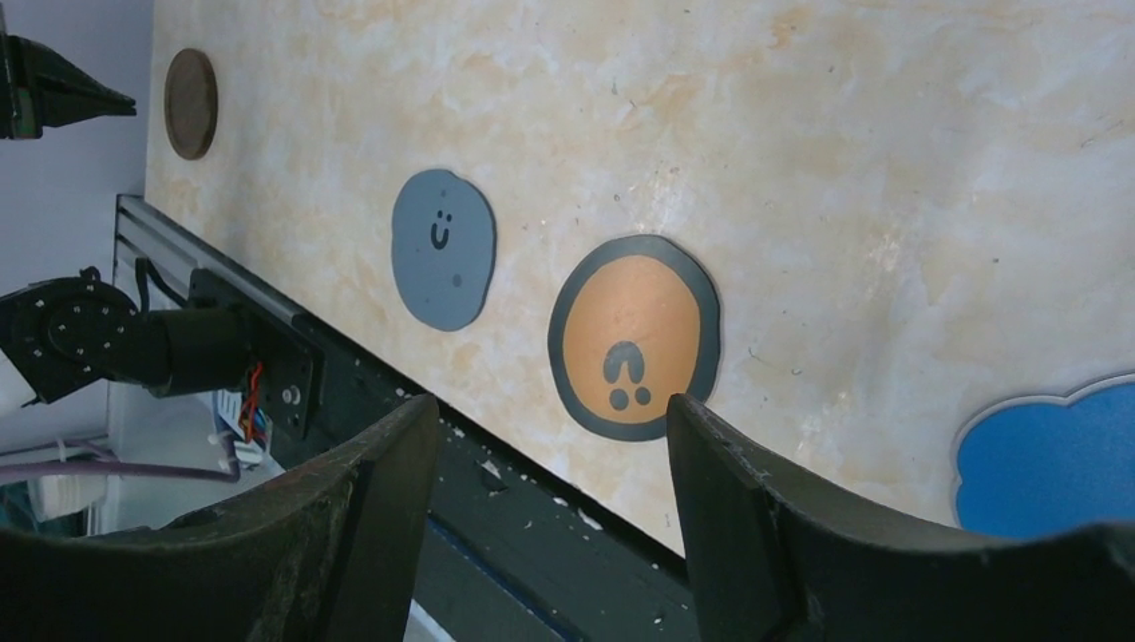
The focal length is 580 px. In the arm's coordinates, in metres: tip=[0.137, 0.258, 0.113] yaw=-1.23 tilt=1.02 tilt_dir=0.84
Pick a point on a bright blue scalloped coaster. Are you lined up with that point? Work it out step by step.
Bright blue scalloped coaster: pixel (1045, 448)
Where the gripper would land if lowered straight down: (710, 372)
Offset right in the picture ≈ 0.105 m
Offset up in the picture ≈ -0.016 m
Picture right, in the arm's axes = (cos(yaw), sin(yaw)) = (cos(-1.23), sin(-1.23)) = (0.334, -0.942)
Picture up, in the arm's axes = (-sin(yaw), cos(yaw)) = (0.942, 0.334)
Move = offset right × picture right + offset up × picture up = 0.105 × (0.334, -0.942) + (-0.016) × (0.942, 0.334) = (0.020, -0.104) m
Goal = tip + move = (0.137, 0.258) + (0.020, -0.104) = (0.157, 0.154) m
Length of the move = √(0.020² + (-0.104)²) = 0.106 m
Lined up (within 0.02 m)? 0.106 ≥ 0.02, so no
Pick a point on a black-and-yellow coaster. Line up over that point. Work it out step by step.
Black-and-yellow coaster: pixel (636, 313)
Where the gripper would land if lowered straight down: (710, 372)
Offset right in the picture ≈ -0.033 m
Offset up in the picture ≈ 0.022 m
Picture right, in the arm's axes = (cos(yaw), sin(yaw)) = (cos(-1.23), sin(-1.23)) = (0.334, -0.942)
Picture up, in the arm's axes = (-sin(yaw), cos(yaw)) = (0.942, 0.334)
Move = offset right × picture right + offset up × picture up = -0.033 × (0.334, -0.942) + 0.022 × (0.942, 0.334) = (0.010, 0.038) m
Goal = tip + move = (0.137, 0.258) + (0.010, 0.038) = (0.147, 0.296) m
Length of the move = √(0.010² + 0.038²) = 0.039 m
Lined up before the move (within 0.02 m)? 0.039 ≥ 0.02, so no
